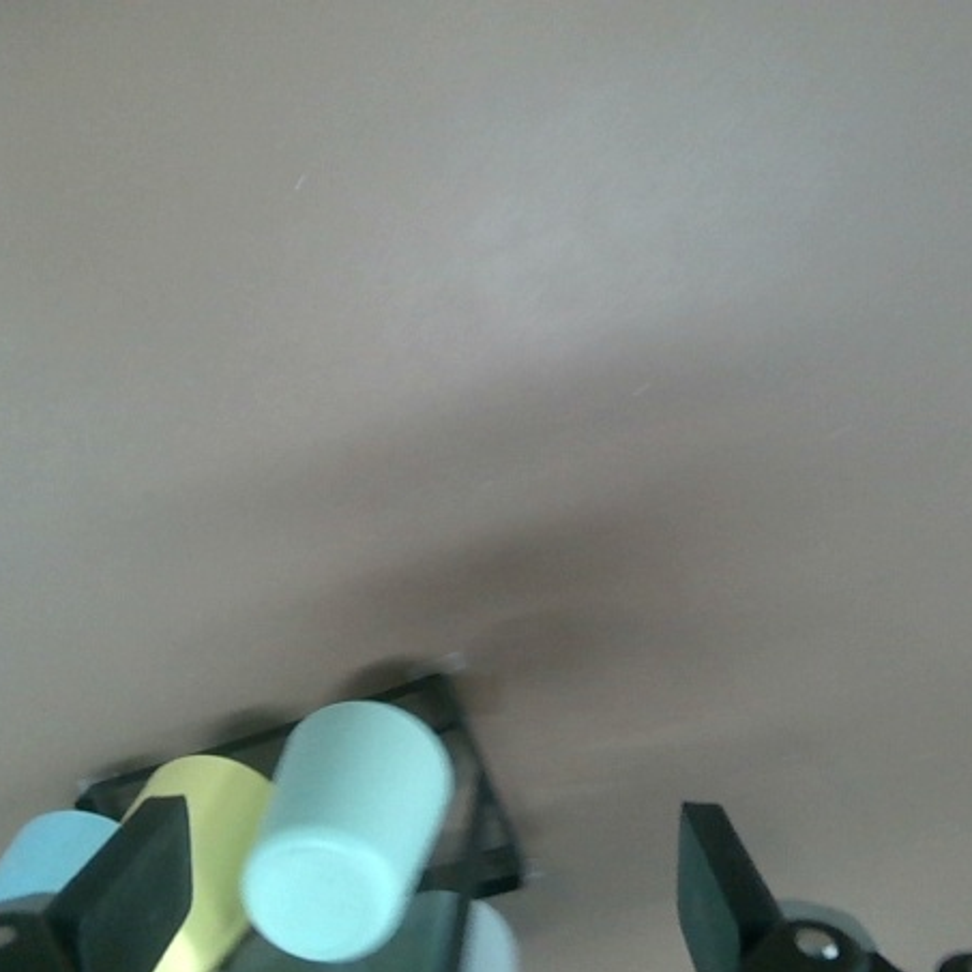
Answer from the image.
Relative to my gripper, is the light blue cup at [365, 773] on the left or the right?
left
How deep is the light blue cup at [365, 773] relative to the fingertips, in the gripper's pointing direction, in centimeters? Just the number.
15.7
